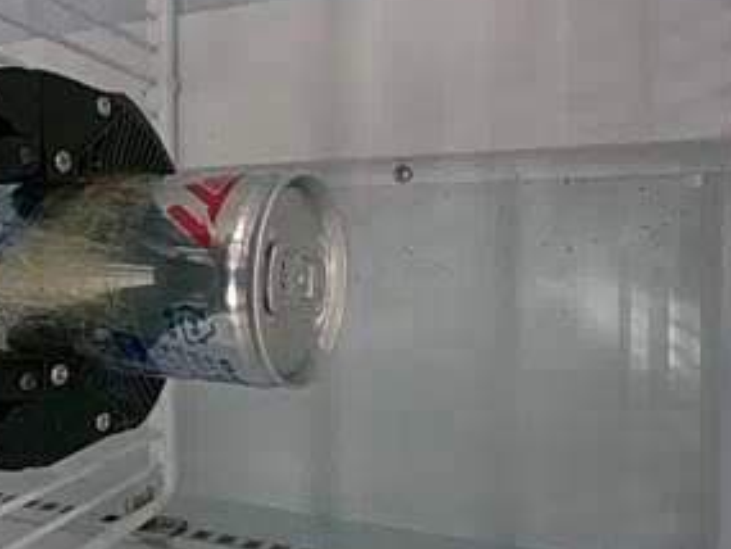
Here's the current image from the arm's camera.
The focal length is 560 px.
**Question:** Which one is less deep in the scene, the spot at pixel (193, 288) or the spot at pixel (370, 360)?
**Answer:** It looks like the spot at pixel (193, 288) is nearer.

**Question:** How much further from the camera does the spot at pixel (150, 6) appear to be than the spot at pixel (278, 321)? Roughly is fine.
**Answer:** 17 cm more distance.

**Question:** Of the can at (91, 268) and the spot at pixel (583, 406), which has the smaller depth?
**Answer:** The can at (91, 268), by the look of it.

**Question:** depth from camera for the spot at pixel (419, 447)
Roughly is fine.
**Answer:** The depth is 28 cm.

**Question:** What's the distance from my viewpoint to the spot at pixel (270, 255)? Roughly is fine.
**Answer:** That's 12 cm.

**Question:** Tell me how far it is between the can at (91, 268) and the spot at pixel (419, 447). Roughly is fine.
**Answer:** The distance is about 20 cm.

